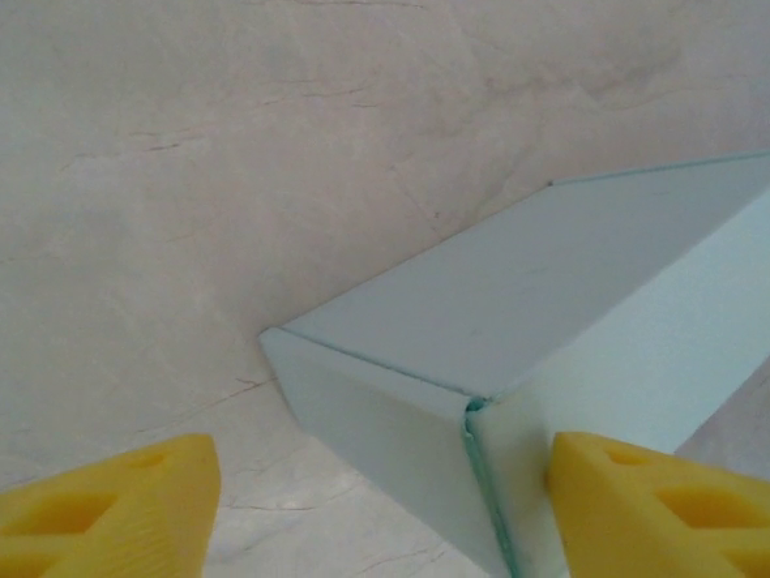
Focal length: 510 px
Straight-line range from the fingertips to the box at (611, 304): 2.2 in.
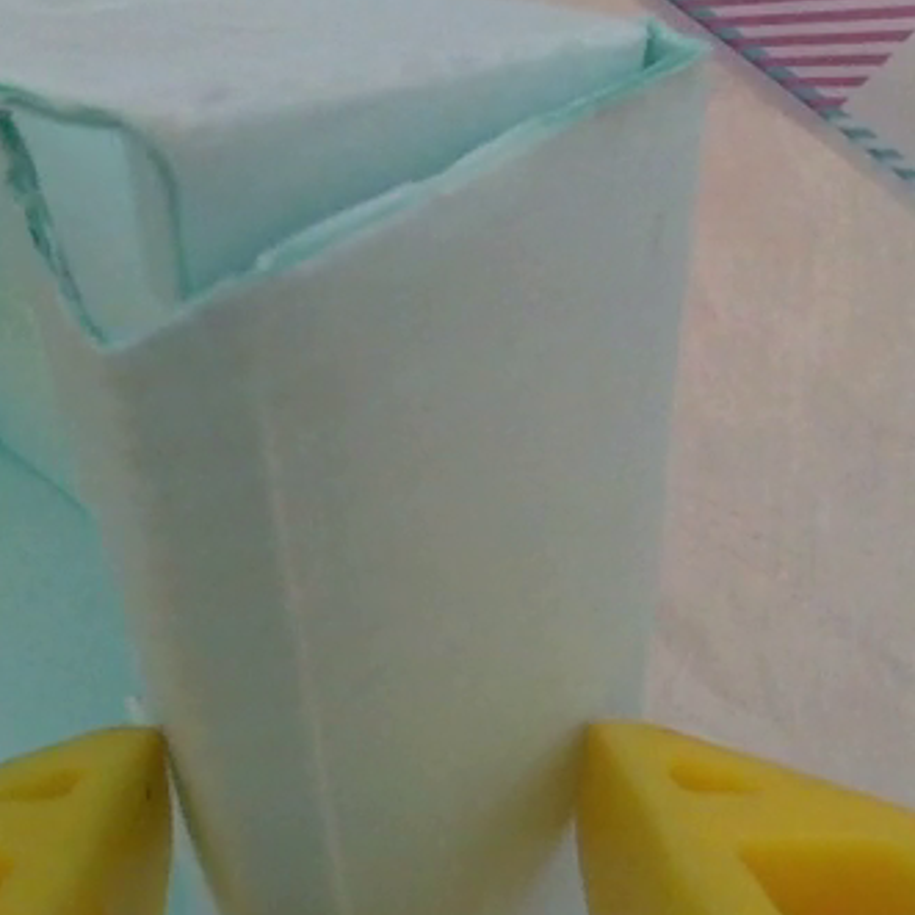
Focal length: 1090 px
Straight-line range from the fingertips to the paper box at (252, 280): 2.1 in.
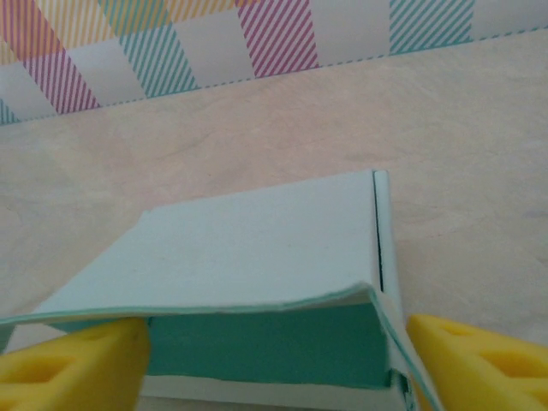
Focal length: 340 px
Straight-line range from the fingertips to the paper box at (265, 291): 0.5 in.
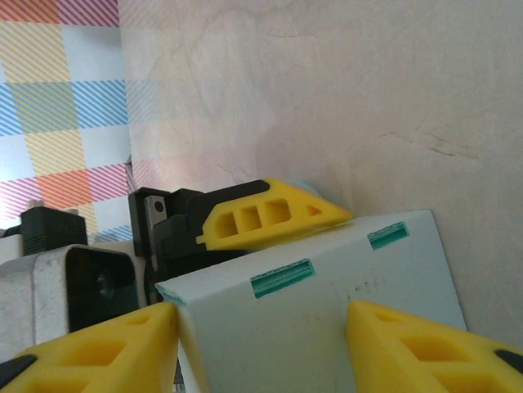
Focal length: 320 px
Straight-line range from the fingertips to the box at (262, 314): 0.4 in.
